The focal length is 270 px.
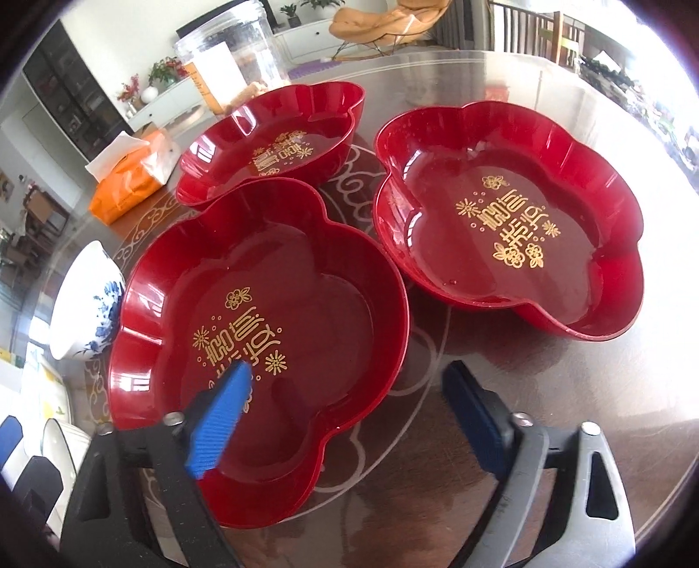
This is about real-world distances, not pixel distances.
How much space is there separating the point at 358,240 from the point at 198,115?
2.595 metres

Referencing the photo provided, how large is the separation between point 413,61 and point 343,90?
8.50 inches

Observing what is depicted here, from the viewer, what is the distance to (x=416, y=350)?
0.127 metres

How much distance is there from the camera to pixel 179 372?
145 millimetres

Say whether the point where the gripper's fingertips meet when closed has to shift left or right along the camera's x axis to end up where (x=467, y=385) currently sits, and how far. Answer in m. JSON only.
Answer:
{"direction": "right", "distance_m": 0.044}

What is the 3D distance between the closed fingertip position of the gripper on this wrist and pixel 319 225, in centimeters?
7.2

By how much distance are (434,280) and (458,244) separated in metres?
0.028

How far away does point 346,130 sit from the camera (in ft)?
0.676

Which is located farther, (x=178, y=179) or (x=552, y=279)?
(x=178, y=179)

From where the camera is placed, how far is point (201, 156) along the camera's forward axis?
0.726 ft

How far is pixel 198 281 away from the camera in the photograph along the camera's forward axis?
17.1cm

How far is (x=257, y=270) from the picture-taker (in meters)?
0.164

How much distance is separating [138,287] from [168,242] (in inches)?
1.56

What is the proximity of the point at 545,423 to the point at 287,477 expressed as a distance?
12.8 centimetres

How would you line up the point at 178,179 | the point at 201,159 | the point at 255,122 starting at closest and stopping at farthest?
1. the point at 201,159
2. the point at 255,122
3. the point at 178,179

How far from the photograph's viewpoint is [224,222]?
0.163m

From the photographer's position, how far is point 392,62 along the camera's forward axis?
0.301m

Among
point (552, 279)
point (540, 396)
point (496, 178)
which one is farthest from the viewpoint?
point (496, 178)

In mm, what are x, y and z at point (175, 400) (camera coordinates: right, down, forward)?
(-108, 71, 136)

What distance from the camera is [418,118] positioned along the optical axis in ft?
0.516

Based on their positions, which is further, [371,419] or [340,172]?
[340,172]

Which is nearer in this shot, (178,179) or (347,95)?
(347,95)

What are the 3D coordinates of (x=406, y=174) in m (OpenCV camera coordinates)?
(0.041, -0.077, 0.166)

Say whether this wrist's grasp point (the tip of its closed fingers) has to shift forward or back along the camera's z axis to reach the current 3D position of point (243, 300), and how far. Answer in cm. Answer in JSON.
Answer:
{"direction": "forward", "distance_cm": 2.8}

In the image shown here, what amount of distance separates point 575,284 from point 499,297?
5.8 centimetres

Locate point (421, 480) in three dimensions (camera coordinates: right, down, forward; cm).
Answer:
(3.5, 8.9, 9.8)

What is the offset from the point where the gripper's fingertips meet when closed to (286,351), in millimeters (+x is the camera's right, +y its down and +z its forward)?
(-32, -4, 8)
